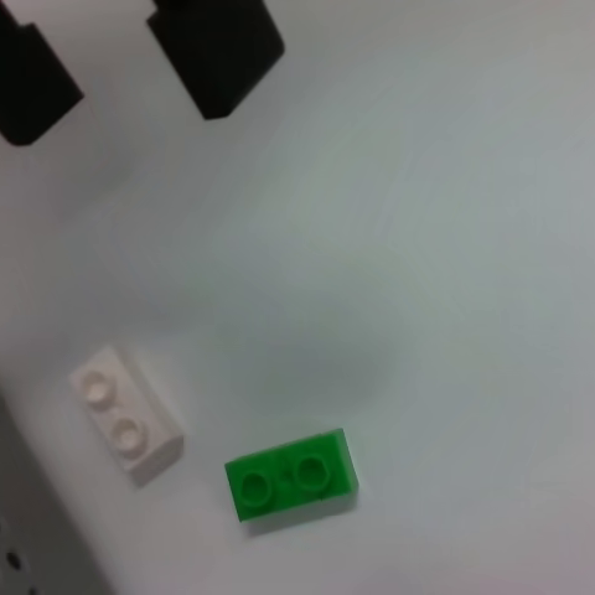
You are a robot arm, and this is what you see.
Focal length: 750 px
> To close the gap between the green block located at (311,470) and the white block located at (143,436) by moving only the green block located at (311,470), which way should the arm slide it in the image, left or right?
left
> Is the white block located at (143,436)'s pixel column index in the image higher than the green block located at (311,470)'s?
no
